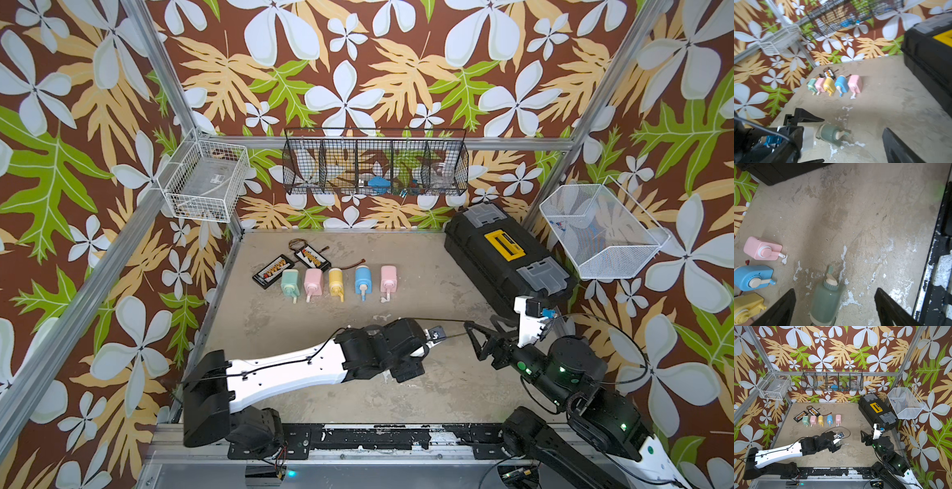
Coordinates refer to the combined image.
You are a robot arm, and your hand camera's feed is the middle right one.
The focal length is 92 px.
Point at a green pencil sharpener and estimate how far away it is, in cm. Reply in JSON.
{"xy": [826, 301], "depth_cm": 17.4}
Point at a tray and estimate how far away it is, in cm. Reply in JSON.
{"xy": [945, 269], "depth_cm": 19.5}
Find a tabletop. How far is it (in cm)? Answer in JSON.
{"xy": [869, 219], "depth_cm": 26.2}
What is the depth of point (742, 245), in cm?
40.5
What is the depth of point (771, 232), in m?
0.366
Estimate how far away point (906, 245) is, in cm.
22.4
